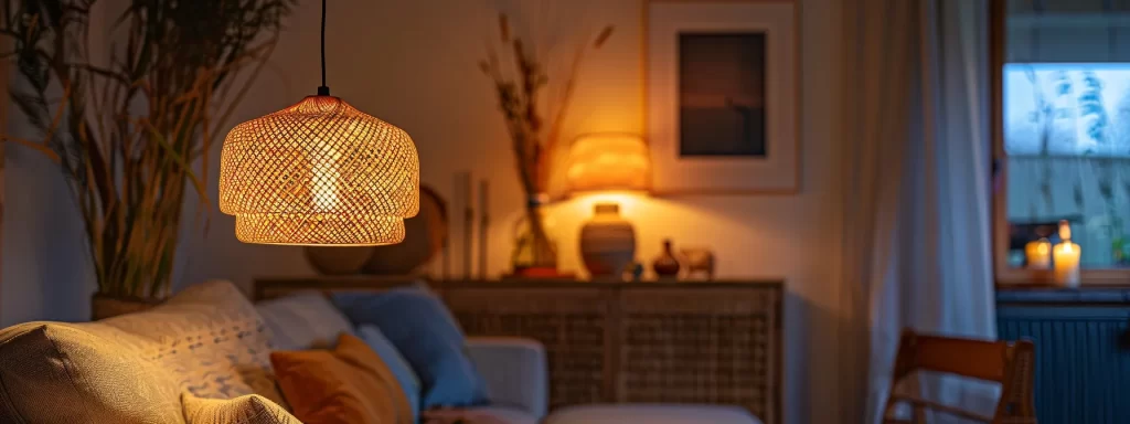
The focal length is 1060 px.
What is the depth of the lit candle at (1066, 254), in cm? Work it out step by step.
Edge pixels: (1067, 220), (1065, 287)
Actual span ≈ 27.8 cm
Span in pixels = √((1067 − 1065)² + (287 − 220)²) = 67 px
Depth = focal length × actual span ÷ span in pixels = 1060 × 27.8 ÷ 67 = 439.8 cm
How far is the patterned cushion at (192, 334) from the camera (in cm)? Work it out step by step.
Edge pixels: (105, 320), (281, 403)
Actual span ≈ 41.6 cm
Span in pixels = √((281 − 105)² + (403 − 320)²) = 195 px
Depth = focal length × actual span ÷ span in pixels = 1060 × 41.6 ÷ 195 = 226.1 cm
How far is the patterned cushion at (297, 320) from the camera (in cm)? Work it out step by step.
Edge pixels: (270, 343), (351, 323)
Actual span ≈ 22.8 cm
Span in pixels = √((351 − 270)² + (343 − 323)²) = 83 px
Depth = focal length × actual span ÷ span in pixels = 1060 × 22.8 ÷ 83 = 291.2 cm
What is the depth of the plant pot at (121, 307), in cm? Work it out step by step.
Edge pixels: (90, 302), (161, 302)
Actual span ≈ 19.0 cm
Span in pixels = 161 − 90 = 71 px
Depth = focal length × actual span ÷ span in pixels = 1060 × 19.0 ÷ 71 = 283.7 cm
